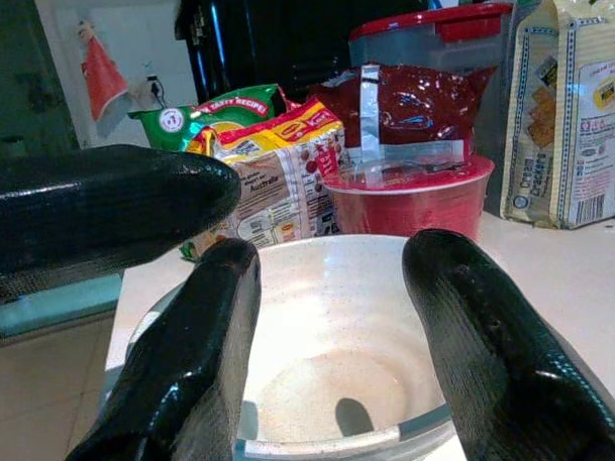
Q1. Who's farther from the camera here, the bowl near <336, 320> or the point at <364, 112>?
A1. In this photo, of the bowl near <336, 320> and the point at <364, 112>, the more distant one is the point at <364, 112>.

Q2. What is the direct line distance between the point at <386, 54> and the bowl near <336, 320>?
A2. The real-world distance between the point at <386, 54> and the bowl near <336, 320> is approximately 33.8 cm.

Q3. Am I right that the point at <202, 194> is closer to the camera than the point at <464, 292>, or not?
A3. No.

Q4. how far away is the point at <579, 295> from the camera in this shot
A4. Measured from the camera, the point at <579, 295> is 28.0 cm away.

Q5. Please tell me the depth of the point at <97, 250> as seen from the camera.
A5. The photo places the point at <97, 250> at a depth of 9.1 cm.

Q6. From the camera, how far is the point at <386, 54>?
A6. The point at <386, 54> appears at a camera distance of 45.0 cm.

